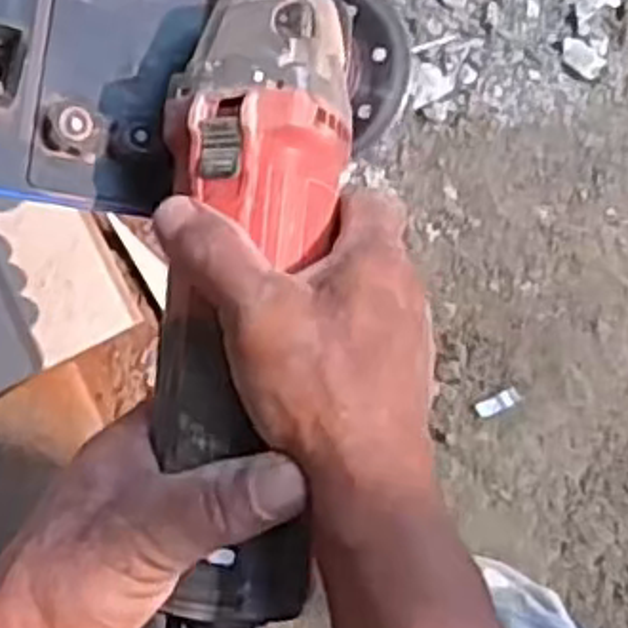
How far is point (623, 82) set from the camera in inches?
31.51

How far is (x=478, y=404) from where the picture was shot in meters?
0.73

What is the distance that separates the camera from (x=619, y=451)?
28.10 inches

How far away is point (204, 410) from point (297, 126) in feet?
0.35

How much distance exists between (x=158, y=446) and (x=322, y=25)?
0.571ft

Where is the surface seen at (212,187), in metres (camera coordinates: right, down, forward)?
(-0.038, -0.047, 0.388)

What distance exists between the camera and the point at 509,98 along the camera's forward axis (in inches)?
30.82

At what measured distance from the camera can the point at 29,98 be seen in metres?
0.43

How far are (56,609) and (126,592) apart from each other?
23 millimetres

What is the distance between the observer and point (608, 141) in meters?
0.79

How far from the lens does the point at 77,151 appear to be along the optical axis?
43.0 centimetres

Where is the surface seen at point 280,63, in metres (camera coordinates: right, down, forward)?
(-0.012, -0.094, 0.390)

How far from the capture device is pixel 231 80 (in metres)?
0.39

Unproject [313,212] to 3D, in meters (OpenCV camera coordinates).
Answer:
(0.000, -0.039, 0.400)

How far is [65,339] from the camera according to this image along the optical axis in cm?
61.8
